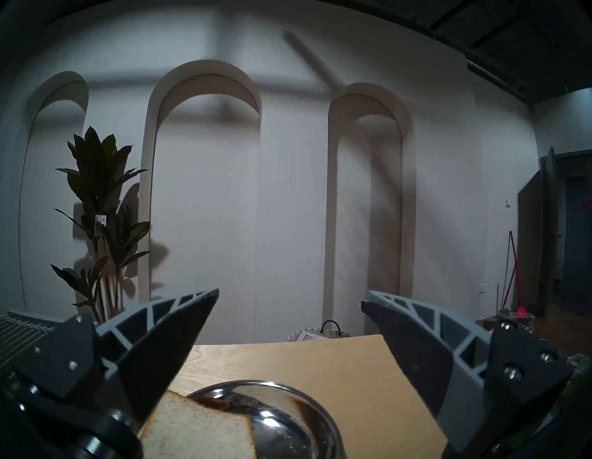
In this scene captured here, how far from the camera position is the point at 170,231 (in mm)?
1611

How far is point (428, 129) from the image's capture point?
5.994ft

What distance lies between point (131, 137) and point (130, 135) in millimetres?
17

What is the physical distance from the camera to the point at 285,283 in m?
1.602

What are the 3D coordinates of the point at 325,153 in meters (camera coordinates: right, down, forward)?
(0.237, -0.565, 1.640)

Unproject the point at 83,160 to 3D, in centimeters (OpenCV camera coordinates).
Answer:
(-115.2, -37.9, 103.9)

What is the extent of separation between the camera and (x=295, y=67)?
62.57 inches

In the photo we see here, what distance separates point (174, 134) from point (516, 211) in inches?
150.20

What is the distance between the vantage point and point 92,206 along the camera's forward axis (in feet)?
3.693

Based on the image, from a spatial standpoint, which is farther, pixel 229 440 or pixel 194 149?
pixel 194 149

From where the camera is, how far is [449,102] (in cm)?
188.9

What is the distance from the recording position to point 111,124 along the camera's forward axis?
4.353ft

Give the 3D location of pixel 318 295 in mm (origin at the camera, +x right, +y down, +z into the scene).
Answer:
(189, 485, 1651)

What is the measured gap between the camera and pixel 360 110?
1902 mm

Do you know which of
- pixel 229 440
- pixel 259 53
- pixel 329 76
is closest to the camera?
pixel 229 440

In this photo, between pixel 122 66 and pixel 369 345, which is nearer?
pixel 369 345

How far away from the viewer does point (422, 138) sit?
1.811 meters

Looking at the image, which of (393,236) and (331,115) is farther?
(393,236)

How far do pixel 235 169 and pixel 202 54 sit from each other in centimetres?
88.4

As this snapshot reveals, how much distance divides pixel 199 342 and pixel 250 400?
168.1 cm

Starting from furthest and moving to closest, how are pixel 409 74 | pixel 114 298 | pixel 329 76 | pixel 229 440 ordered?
pixel 409 74 > pixel 329 76 > pixel 114 298 > pixel 229 440

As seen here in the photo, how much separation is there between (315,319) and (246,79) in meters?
1.863

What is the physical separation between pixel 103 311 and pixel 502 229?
12.675ft
